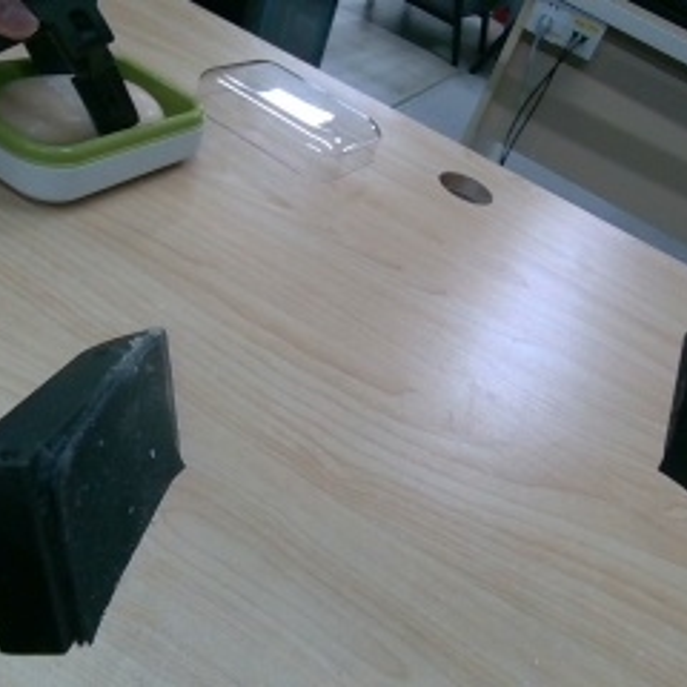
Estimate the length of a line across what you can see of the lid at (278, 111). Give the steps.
Real size ≈ 13.5 cm
Opposite edges: (208, 70), (366, 162)
Size in pixels = √((366 - 208)² + (162 - 70)²) = 183 px
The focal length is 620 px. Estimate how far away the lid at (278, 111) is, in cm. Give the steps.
Depth = focal length · real size / size in pixels = 620 · 13.5 / 183 = 45.7 cm
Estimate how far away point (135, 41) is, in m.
0.512
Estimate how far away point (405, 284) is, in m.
0.388
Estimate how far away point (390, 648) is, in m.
0.221
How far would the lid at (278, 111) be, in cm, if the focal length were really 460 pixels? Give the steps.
Depth = focal length · real size / size in pixels = 460 · 13.5 / 183 = 33.9 cm
